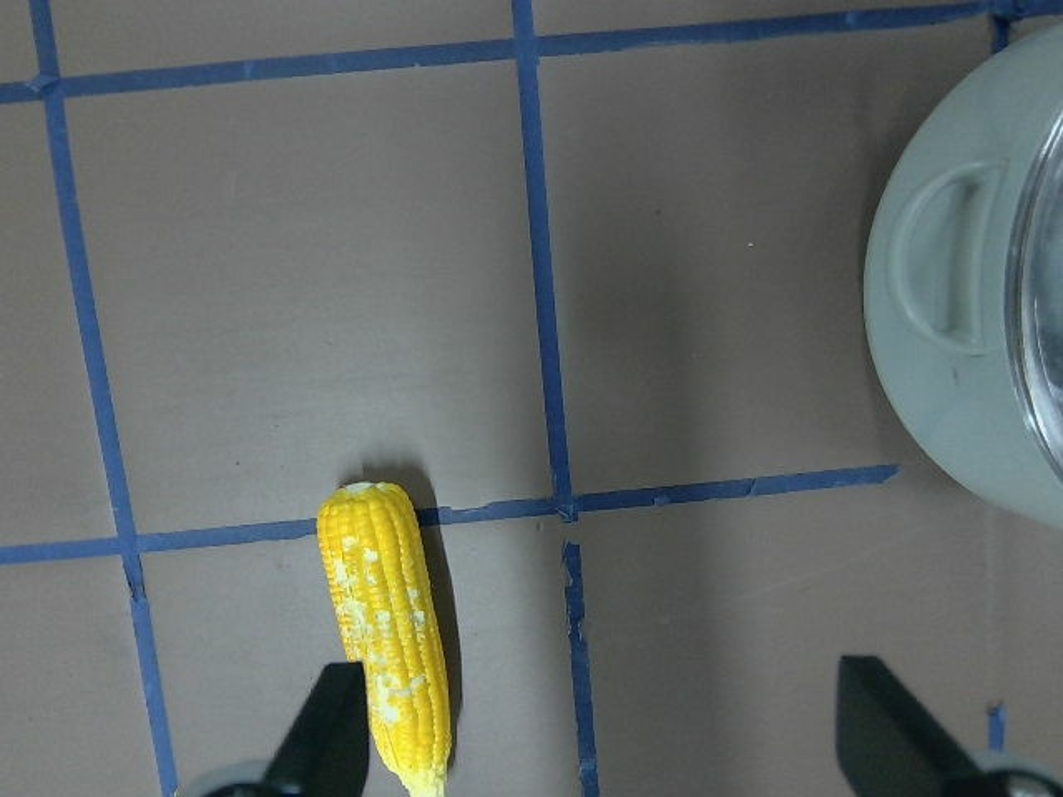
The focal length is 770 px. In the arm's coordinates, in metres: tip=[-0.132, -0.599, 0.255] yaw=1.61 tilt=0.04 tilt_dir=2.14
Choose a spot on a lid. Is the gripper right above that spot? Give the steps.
Lid: at (1035, 303)
Where the gripper would land: (547, 463)
Error right in the image ≈ 0.175 m
Error up in the image ≈ 0.077 m
Image right, in the arm's axes = (cos(yaw), sin(yaw)) = (cos(1.61), sin(1.61)) = (-0.039, 0.999)
Image up, in the arm's axes = (-sin(yaw), cos(yaw)) = (-0.999, -0.039)
Move = error right × image right + error up × image up = 0.175 × (-0.039, 0.999) + 0.077 × (-0.999, -0.039) = (-0.084, 0.172) m
Target = tip + move = (-0.132, -0.599) + (-0.084, 0.172) = (-0.216, -0.427) m
Distance to move = √((-0.084)² + 0.172²) = 0.191 m
Lined up (within 0.02 m)? 0.191 ≥ 0.02, so no
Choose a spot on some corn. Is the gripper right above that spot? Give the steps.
Corn: at (367, 523)
Where the gripper would land: (547, 463)
Error right in the image ≈ -0.089 m
Error up in the image ≈ -0.020 m
Image right, in the arm's axes = (cos(yaw), sin(yaw)) = (cos(1.61), sin(1.61)) = (-0.039, 0.999)
Image up, in the arm's axes = (-sin(yaw), cos(yaw)) = (-0.999, -0.039)
Move = error right × image right + error up × image up = -0.089 × (-0.039, 0.999) + (-0.020) × (-0.999, -0.039) = (0.023, -0.088) m
Target = tip + move = (-0.132, -0.599) + (0.023, -0.088) = (-0.109, -0.687) m
Distance to move = √(0.023² + (-0.088)²) = 0.091 m
Lined up (within 0.02 m)? 0.091 ≥ 0.02, so no
